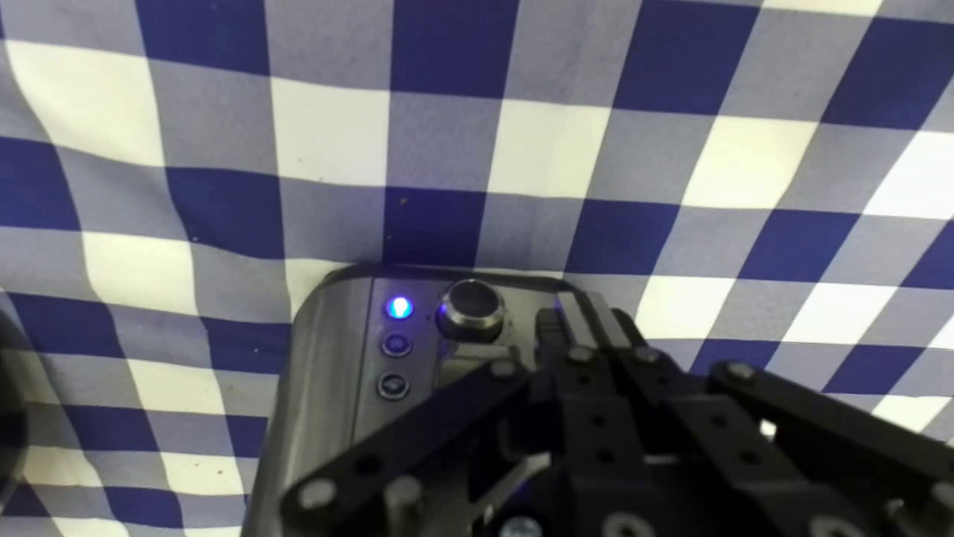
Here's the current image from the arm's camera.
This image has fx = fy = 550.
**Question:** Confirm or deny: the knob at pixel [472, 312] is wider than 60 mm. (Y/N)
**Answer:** N

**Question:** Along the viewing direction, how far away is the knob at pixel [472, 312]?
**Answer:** 208 mm

